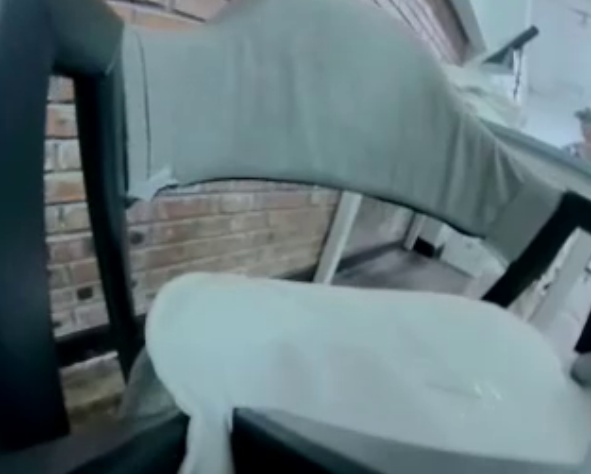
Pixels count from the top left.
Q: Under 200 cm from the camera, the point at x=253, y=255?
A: Yes.
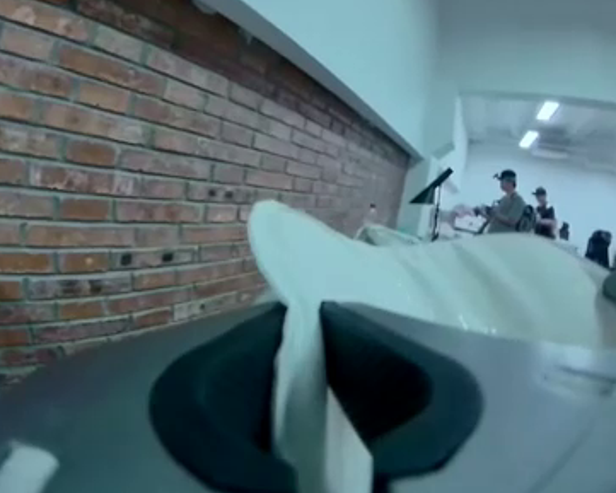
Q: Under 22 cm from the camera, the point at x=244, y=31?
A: No.
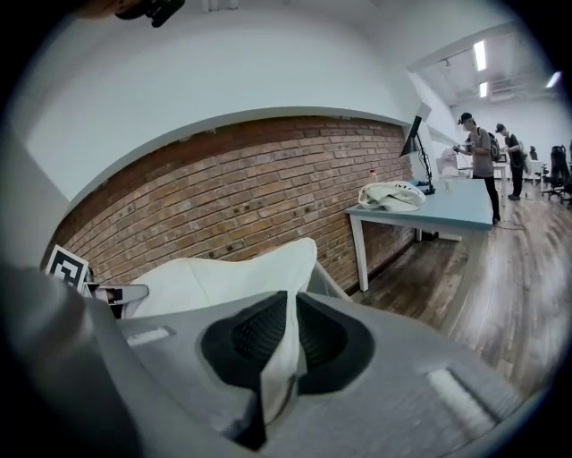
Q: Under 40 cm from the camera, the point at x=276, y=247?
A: No.
